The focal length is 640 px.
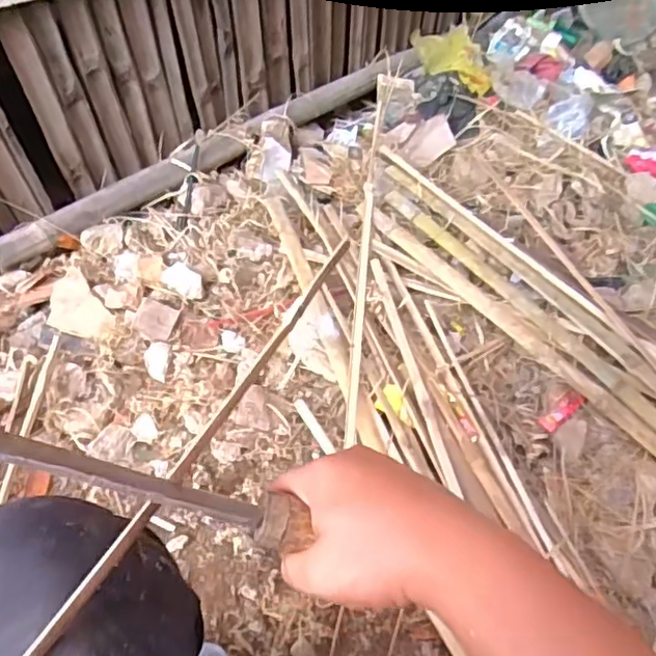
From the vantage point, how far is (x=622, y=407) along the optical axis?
83.7 centimetres

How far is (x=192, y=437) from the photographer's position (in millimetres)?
834

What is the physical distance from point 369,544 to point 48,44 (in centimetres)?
77.3

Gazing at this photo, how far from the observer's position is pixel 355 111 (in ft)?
4.065

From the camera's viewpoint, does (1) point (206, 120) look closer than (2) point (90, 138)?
No

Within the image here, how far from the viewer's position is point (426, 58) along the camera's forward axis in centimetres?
126.0

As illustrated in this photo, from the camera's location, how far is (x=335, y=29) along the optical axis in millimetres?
1122

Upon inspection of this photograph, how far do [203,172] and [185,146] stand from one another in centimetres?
5.2

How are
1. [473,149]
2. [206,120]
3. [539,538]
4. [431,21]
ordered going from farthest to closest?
[431,21], [473,149], [206,120], [539,538]

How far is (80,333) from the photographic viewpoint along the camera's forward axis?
0.852 m

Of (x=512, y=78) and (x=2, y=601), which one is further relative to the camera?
(x=512, y=78)

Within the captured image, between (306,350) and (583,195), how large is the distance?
55.0 cm

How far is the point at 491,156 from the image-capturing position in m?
1.127

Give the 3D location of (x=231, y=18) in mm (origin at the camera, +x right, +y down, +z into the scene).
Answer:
(-143, -462, 952)

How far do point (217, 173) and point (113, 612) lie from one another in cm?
79.2

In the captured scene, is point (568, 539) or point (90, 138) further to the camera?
point (90, 138)

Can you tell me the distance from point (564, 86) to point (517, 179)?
27.1cm

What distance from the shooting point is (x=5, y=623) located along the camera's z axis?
339mm

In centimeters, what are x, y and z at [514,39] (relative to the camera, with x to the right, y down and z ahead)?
(37.9, -58.6, 129.9)

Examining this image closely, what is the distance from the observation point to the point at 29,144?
0.895 metres

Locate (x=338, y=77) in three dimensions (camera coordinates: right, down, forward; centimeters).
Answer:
(2.0, -46.9, 119.4)

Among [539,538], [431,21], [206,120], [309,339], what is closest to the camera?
[539,538]

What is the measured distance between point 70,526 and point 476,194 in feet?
2.875
